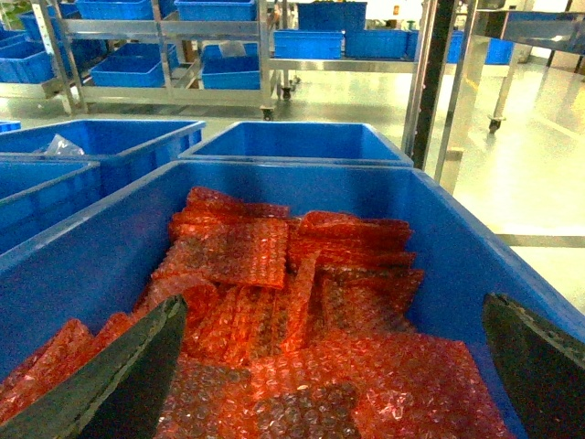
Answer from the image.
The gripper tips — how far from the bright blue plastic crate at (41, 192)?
Approximately 433mm.
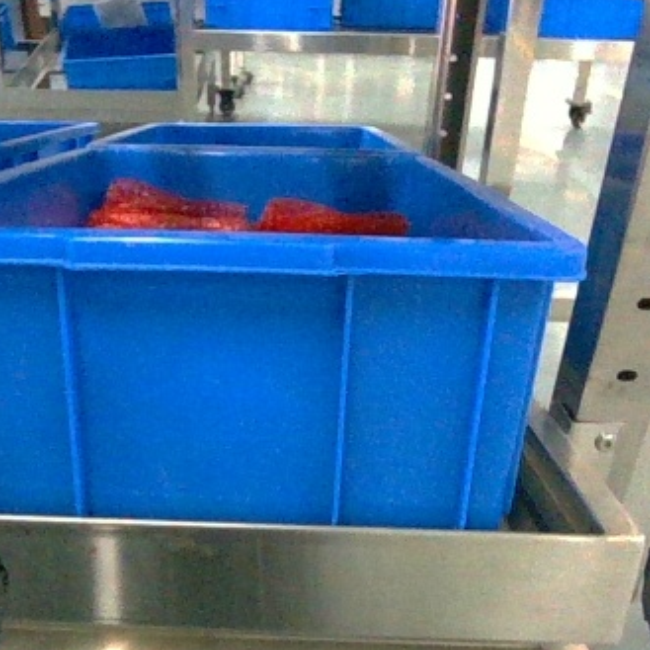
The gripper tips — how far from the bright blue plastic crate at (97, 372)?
Approximately 318mm.
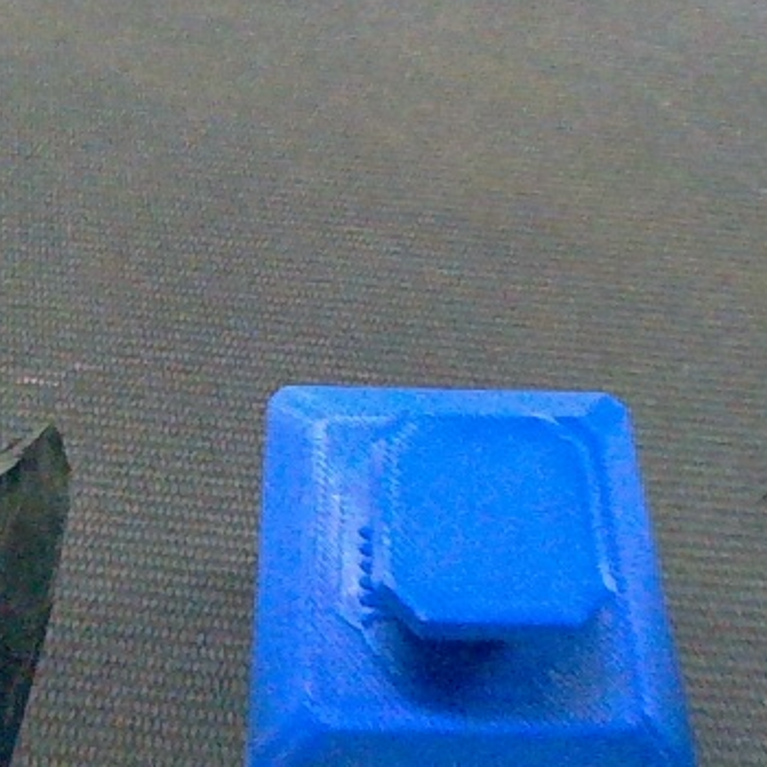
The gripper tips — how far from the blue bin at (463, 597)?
Approximately 25mm.
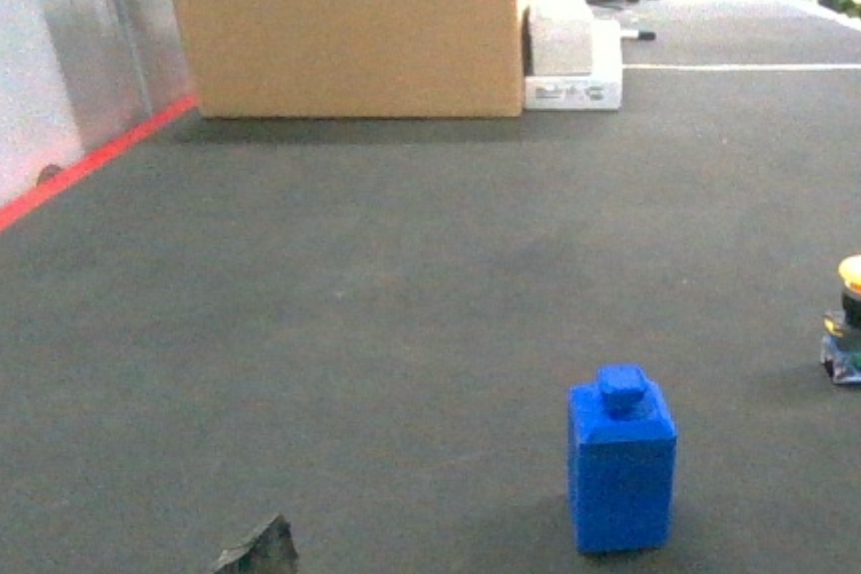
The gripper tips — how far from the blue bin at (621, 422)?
Approximately 274mm.
